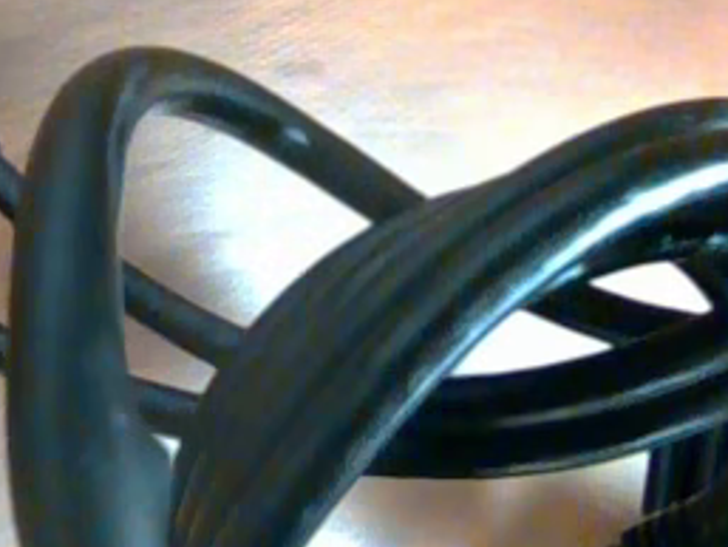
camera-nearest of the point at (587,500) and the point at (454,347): the point at (454,347)
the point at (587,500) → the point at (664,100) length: 0.163 m
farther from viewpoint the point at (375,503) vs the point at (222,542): the point at (375,503)
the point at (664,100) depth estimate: 0.392 m
